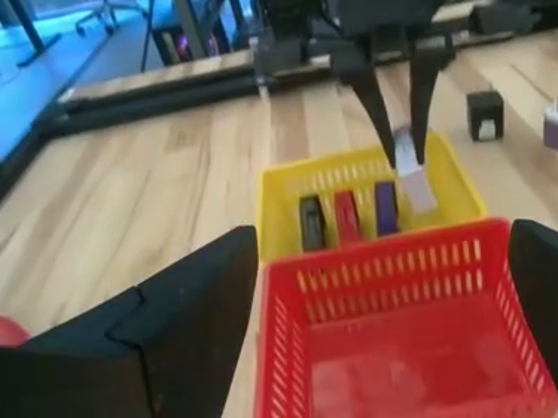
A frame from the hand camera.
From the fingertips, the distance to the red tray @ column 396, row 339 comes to 218 mm.
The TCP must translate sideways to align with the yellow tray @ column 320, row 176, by 31 mm to the left.
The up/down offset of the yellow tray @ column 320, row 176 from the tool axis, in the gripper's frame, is 96 mm down.
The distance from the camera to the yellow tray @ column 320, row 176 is 398 mm.
